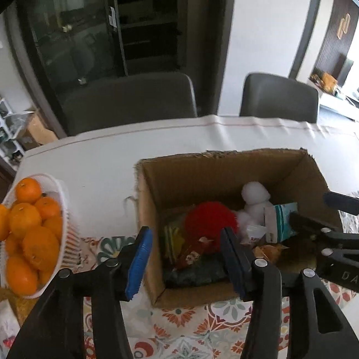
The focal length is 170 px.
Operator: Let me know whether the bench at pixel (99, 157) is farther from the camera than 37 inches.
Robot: no
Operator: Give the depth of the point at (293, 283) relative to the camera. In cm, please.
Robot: 6 centimetres
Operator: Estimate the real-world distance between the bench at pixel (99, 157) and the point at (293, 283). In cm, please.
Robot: 42 centimetres
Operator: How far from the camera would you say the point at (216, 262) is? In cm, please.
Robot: 20 centimetres
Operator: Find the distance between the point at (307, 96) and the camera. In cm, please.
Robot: 45 centimetres
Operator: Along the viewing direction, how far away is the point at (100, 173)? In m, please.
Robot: 0.36 metres
